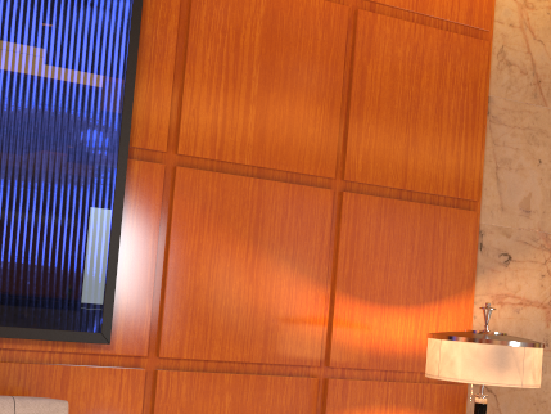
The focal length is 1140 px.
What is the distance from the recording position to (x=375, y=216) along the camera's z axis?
16.3 feet

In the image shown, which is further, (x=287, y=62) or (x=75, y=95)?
(x=287, y=62)

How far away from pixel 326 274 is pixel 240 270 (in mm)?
419

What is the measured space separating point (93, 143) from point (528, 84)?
232 centimetres

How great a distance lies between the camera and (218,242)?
15.0 ft

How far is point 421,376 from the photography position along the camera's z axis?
5105mm

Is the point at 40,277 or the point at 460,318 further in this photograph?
the point at 460,318

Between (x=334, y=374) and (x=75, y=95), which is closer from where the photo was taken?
(x=75, y=95)

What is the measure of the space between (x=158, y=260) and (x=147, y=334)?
29 cm

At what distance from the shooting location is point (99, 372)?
429 centimetres

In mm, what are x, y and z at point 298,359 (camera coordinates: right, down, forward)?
(96, 635, 4746)

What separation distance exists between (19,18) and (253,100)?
3.39 ft

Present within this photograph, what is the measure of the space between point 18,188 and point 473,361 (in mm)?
1807

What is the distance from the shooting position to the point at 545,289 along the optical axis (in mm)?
5540

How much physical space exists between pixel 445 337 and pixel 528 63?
1.76 m

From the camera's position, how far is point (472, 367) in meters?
4.30

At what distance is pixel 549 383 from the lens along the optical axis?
5533 mm

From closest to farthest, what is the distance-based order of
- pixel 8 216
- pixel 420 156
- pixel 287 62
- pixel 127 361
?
pixel 8 216, pixel 127 361, pixel 287 62, pixel 420 156

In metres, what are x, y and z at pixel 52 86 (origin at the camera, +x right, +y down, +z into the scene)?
(-0.82, -0.44, 4.17)

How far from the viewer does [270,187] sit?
15.4 feet

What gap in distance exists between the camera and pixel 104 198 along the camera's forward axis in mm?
4268

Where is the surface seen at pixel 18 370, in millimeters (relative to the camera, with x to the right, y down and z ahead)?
(-935, 596, 4127)

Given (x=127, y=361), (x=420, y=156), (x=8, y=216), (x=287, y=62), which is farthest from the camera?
(x=420, y=156)
